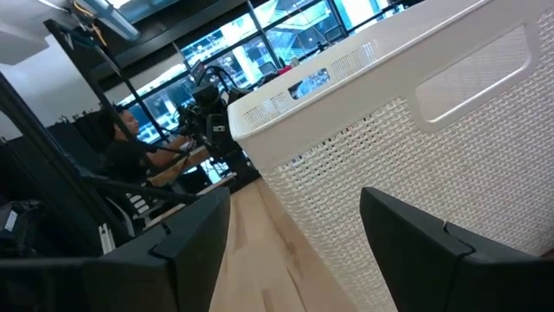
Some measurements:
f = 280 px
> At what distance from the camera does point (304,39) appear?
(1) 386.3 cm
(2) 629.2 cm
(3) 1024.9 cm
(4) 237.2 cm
(1) 386.3 cm
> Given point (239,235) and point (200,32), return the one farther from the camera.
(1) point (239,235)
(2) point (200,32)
(2) point (200,32)
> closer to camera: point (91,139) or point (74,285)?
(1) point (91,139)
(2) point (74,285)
(2) point (74,285)
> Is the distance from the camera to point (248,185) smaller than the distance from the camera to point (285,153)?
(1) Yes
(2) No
(2) No
